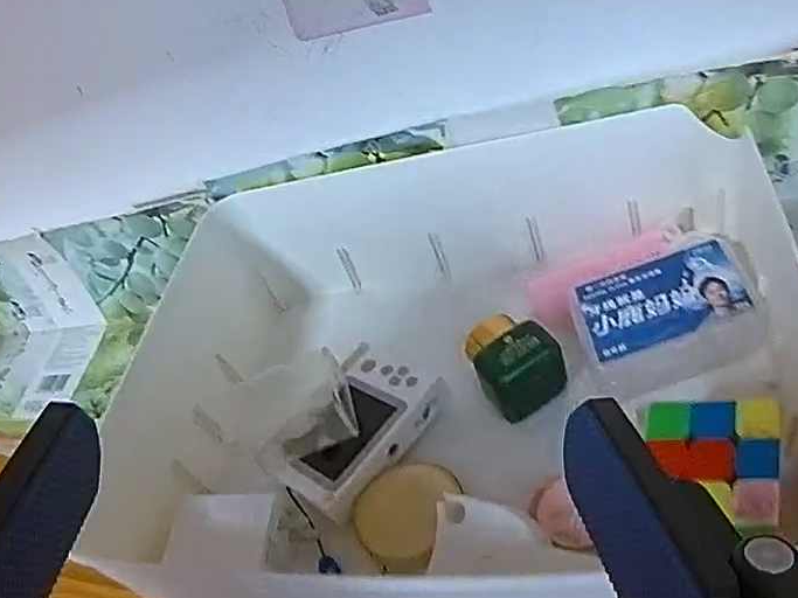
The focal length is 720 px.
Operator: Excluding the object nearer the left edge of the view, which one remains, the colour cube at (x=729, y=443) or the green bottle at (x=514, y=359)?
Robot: the colour cube
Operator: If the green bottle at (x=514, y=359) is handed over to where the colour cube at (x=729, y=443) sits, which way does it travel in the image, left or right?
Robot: right
